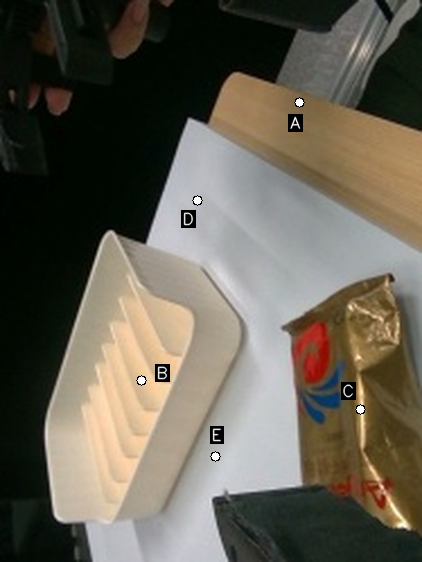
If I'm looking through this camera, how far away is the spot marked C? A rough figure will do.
231 mm.
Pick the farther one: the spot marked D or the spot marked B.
The spot marked D is more distant.
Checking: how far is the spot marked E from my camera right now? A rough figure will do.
Maybe 386 mm.
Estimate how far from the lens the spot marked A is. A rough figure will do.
Depth: 415 mm.
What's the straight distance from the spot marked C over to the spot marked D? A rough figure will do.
That's roughly 319 mm.
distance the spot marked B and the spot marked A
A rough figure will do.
Estimated: 266 mm.
